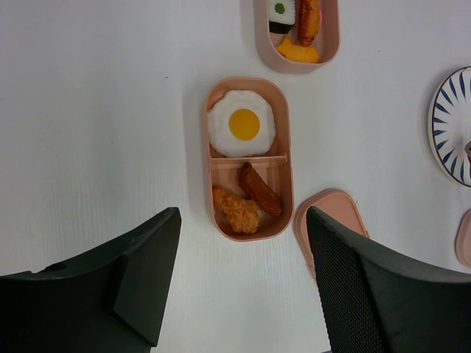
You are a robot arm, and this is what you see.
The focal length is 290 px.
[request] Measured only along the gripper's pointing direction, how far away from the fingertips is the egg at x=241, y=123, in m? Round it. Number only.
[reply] 0.20
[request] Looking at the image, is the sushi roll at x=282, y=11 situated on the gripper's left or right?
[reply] right
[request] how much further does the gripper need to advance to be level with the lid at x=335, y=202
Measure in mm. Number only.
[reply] 153
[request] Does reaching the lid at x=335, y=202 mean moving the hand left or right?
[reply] right
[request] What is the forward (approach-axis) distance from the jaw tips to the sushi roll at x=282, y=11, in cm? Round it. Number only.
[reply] 31
